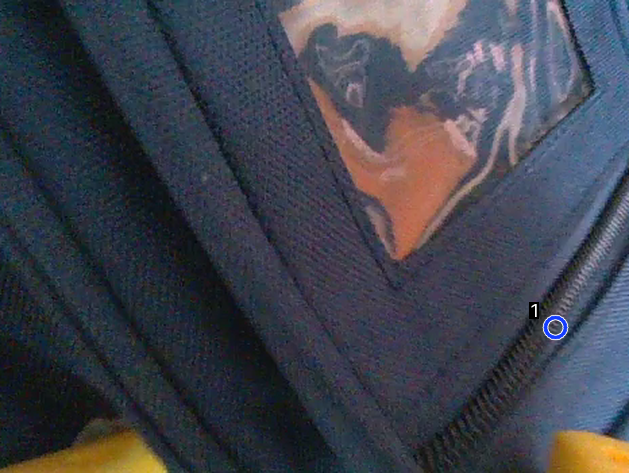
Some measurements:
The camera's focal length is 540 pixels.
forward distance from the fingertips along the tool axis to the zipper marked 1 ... 35mm
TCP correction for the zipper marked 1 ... right: 46mm; up: 4mm
